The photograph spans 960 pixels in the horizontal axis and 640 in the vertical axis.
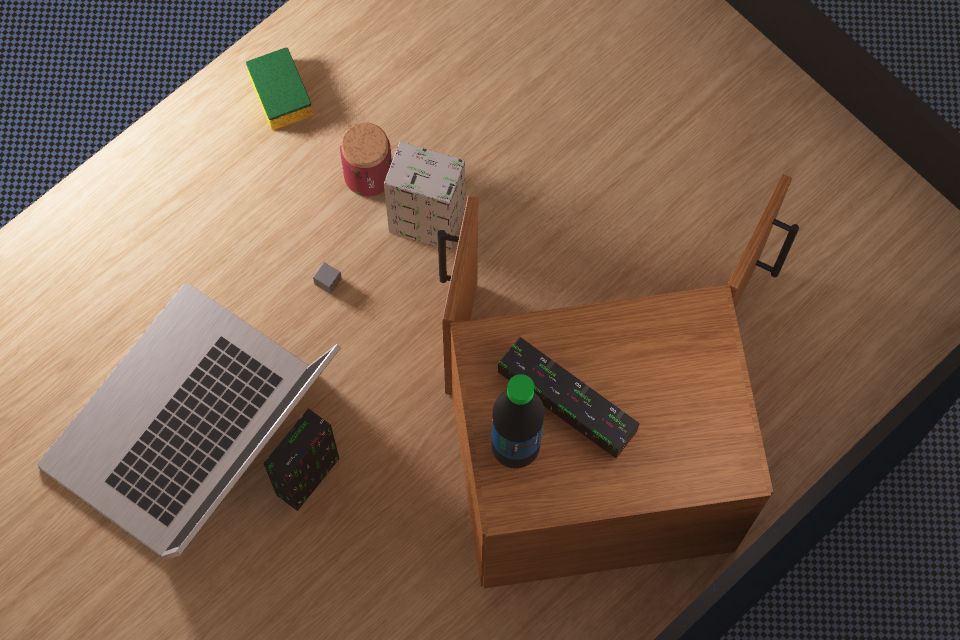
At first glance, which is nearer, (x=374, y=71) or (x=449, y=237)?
(x=449, y=237)

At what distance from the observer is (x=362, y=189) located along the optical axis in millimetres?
2618

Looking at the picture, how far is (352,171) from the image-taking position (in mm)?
2569

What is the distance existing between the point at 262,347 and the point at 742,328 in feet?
2.270

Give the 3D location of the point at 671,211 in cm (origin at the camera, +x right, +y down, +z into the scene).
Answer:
(28.4, -16.1, 264.2)

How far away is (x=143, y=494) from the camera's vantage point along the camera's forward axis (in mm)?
2477

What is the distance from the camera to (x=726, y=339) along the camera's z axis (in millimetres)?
2241

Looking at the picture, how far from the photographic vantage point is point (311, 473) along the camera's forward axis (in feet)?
7.940

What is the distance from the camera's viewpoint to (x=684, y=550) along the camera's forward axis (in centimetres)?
240.7

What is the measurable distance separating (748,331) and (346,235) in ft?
1.979

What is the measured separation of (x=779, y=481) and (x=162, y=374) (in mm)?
885

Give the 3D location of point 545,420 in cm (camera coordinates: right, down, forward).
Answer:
(8.1, 12.4, 220.4)

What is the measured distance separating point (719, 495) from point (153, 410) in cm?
83.3

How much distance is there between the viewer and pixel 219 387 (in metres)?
2.530

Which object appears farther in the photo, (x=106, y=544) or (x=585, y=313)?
(x=106, y=544)

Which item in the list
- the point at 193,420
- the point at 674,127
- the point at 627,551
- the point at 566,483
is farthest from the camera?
the point at 674,127

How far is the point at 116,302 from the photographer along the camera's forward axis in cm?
258.7
